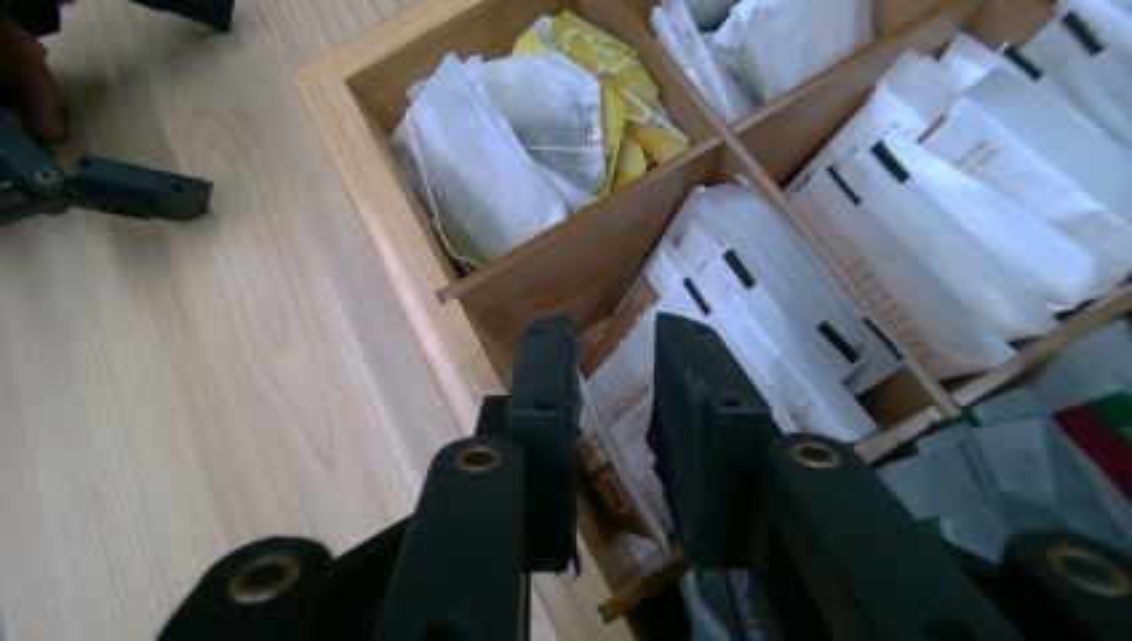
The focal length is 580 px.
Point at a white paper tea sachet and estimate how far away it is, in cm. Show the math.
Pixel: (973, 273)
Endpoints: (866, 152), (1027, 338)
Apparent span = √((1027 - 866)² + (338 - 152)²) = 246 px
True span ≈ 4.7 cm
Distance from the camera = focal length × true span / apparent span = 580 × 4.7 / 246 = 11.1 cm
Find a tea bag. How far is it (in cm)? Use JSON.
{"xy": [543, 94], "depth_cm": 14.4}
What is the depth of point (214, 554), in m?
0.193
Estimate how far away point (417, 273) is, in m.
0.128
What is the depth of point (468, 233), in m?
0.147
